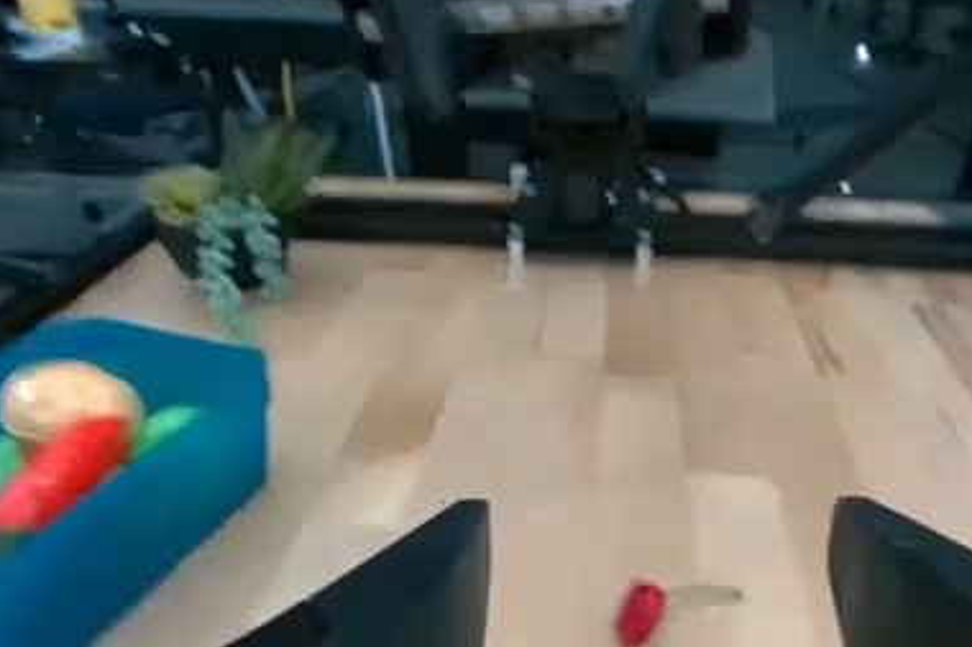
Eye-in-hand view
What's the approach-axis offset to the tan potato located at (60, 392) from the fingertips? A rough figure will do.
Approximately 0.24 metres

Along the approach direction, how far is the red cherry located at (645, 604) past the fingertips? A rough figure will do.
Approximately 0.19 metres

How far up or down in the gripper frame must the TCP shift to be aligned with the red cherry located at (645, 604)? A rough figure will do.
Down by 0.14 metres

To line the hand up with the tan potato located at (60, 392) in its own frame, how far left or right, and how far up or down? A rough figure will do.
Left by 0.24 metres, then down by 0.06 metres

